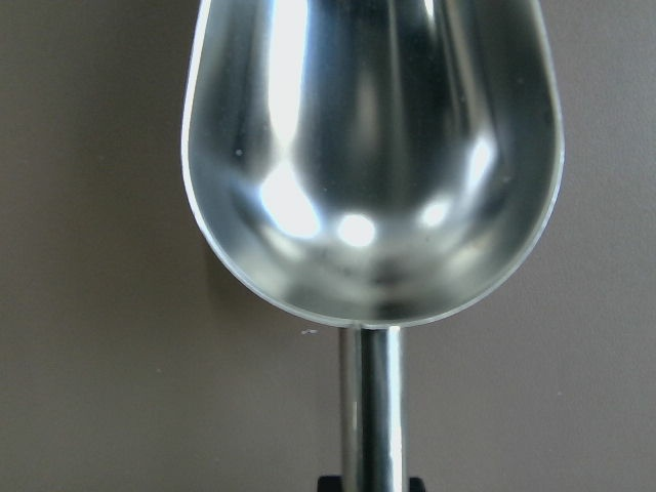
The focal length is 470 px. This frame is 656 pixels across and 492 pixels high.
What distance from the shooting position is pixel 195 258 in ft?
0.56

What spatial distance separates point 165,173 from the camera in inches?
6.54

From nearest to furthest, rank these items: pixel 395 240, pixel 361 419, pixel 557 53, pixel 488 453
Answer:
pixel 361 419, pixel 395 240, pixel 557 53, pixel 488 453

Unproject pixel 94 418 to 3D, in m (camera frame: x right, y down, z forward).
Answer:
(-0.089, 0.066, 0.180)

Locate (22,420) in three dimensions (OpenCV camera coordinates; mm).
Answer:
(-117, 67, 180)

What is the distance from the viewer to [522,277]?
0.17 meters

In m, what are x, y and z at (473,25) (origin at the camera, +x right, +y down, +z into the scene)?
(0.041, -0.063, 0.135)

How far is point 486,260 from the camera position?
0.407ft

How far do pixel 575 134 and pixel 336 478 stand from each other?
0.13m

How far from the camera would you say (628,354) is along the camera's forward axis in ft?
0.57

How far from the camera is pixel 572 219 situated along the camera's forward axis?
16.6 cm

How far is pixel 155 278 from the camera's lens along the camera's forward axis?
0.17m

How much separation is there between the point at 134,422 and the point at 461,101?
162mm

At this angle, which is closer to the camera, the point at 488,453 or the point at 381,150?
the point at 381,150

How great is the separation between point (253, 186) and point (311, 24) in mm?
50

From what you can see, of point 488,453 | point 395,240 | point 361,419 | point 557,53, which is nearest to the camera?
point 361,419

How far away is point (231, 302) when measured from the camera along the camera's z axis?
0.17 meters

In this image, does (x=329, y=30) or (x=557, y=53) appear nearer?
(x=329, y=30)

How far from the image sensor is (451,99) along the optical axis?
0.14 metres

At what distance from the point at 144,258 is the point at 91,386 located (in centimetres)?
5.4

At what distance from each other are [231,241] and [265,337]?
0.06 m

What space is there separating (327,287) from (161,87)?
0.09 metres

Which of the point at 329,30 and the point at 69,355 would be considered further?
the point at 69,355
